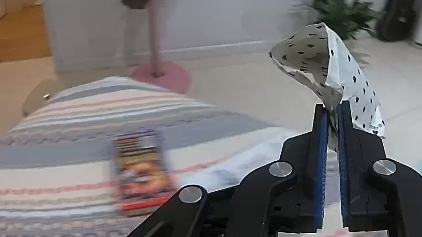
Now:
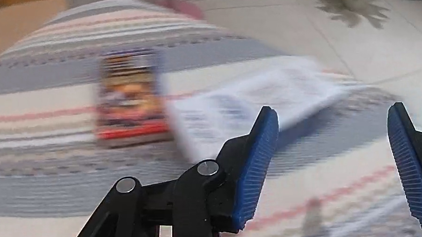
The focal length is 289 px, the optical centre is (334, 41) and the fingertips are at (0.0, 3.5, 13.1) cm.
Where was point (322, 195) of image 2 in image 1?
out of view
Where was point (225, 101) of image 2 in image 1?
[222, 174]
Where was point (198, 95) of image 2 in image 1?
[200, 170]
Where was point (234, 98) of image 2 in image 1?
[229, 171]
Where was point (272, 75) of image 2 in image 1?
[258, 147]
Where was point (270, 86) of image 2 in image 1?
[257, 158]
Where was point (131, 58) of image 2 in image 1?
[138, 139]
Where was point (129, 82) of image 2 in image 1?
[140, 160]
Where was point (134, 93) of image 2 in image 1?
[146, 171]
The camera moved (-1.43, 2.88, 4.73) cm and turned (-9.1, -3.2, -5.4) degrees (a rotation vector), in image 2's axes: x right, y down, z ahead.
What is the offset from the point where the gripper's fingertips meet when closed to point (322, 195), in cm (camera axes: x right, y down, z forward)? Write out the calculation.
Match in image 1: out of view, so can't triangulate
Depth by eye ≈ 19.7 cm
Right of the camera ≈ -1.0 cm
Down from the camera ≈ 11.8 cm
From the fingertips = (right, down, depth) - fingertips = (-1.0, 11.8, 19.7) - (0.0, 3.5, 13.1) = (-1.0, 8.3, 6.6) cm
Between the fingers? no
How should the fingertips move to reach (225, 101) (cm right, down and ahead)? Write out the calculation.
Match in image 1: (222, 174)
Lens distortion: too large to triangulate
Depth by eye ≈ 19.0 cm
Right of the camera ≈ -7.7 cm
Down from the camera ≈ 4.2 cm
From the fingertips = (right, down, depth) - fingertips = (-7.7, 4.2, 19.0) - (0.0, 3.5, 13.1) = (-7.7, 0.7, 5.9) cm
Between the fingers? no
